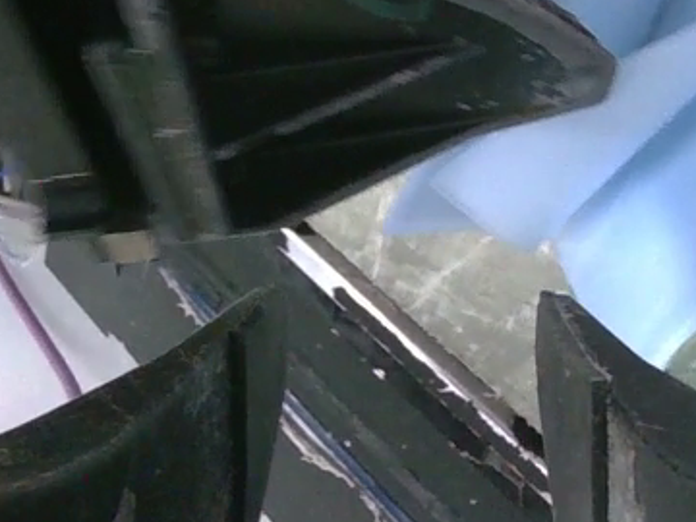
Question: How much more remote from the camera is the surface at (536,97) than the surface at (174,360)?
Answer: Around 42mm deeper.

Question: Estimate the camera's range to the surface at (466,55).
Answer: Roughly 140mm.

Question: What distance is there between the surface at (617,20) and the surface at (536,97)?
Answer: Best guess: 29mm.

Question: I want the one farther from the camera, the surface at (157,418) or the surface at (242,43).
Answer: That would be the surface at (242,43).

